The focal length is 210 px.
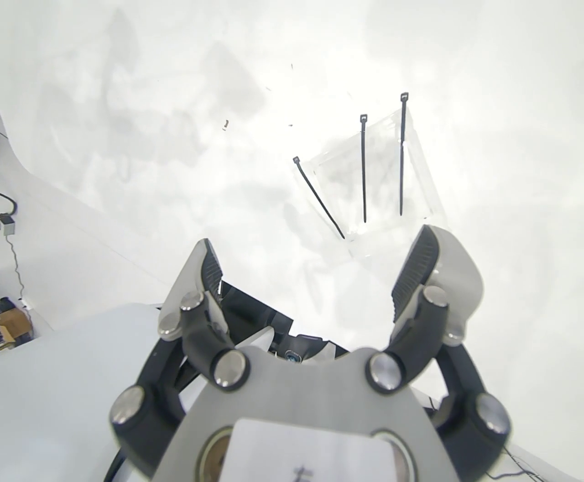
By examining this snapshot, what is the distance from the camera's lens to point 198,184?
0.256m

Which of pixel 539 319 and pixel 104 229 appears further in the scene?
pixel 104 229

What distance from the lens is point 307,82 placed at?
0.589ft

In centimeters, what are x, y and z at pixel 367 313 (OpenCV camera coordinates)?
(6.6, 10.0, 23.0)

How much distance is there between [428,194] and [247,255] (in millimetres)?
216

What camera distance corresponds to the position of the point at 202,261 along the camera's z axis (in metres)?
0.099

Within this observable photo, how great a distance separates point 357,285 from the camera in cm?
22.4

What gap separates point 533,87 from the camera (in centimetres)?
13.6

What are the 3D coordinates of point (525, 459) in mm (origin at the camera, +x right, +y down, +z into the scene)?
(232, 252, 213)

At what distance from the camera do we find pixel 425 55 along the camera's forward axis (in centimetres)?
14.9

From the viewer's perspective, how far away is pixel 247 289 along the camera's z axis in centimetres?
28.5

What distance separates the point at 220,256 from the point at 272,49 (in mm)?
242

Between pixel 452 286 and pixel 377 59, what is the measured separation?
17.4 centimetres

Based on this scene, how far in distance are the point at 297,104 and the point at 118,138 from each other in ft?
0.867

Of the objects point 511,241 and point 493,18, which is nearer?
point 493,18

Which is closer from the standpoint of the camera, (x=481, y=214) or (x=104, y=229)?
(x=481, y=214)

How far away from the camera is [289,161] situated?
0.680 feet
